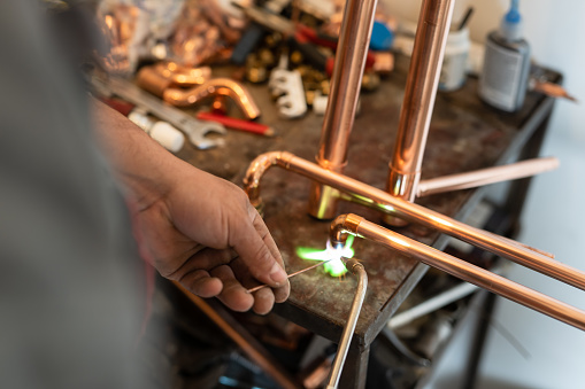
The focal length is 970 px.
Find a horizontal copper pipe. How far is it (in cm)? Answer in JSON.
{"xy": [486, 176], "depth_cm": 108.7}
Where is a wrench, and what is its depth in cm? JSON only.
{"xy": [164, 113], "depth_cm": 118.4}
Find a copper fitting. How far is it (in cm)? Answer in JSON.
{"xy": [213, 92], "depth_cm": 121.9}
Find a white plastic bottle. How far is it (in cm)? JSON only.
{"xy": [454, 61], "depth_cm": 124.9}
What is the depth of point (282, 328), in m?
1.281
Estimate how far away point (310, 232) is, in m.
1.043
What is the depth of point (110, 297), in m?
0.709
